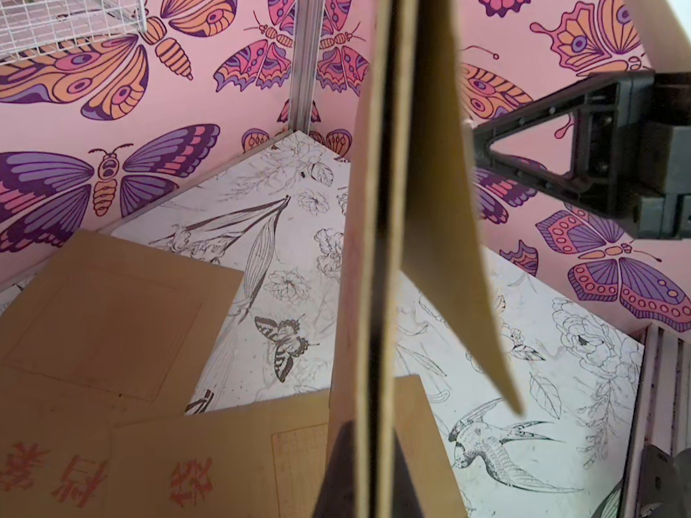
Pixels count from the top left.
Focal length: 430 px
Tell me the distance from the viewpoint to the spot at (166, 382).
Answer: 512 millimeters
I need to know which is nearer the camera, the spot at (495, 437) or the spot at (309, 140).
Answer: the spot at (495, 437)
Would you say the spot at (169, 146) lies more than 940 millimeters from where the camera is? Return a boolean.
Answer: false
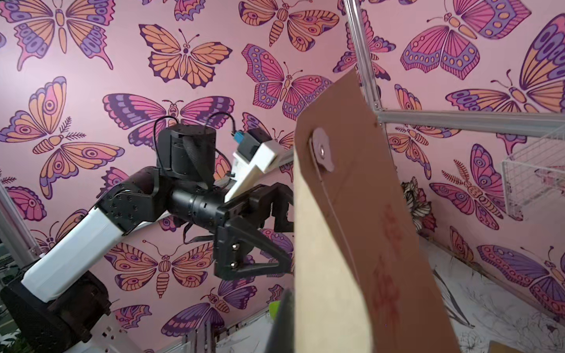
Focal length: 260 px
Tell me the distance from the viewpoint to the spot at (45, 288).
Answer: 422 millimeters
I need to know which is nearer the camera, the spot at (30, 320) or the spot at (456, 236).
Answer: the spot at (30, 320)
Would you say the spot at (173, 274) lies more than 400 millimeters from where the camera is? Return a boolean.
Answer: true
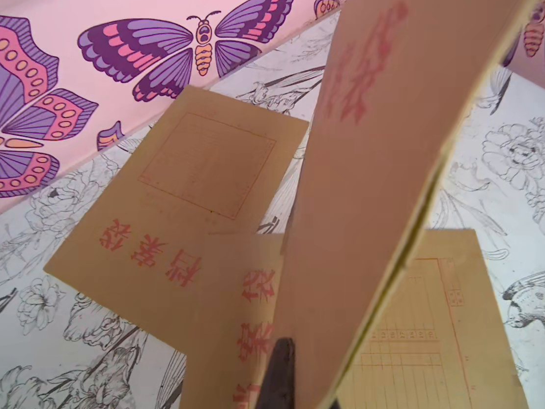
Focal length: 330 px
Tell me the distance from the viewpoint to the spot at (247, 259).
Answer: 428 millimeters
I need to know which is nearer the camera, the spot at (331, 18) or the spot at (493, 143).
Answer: the spot at (493, 143)
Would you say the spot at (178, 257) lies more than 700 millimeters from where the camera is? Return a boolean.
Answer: false
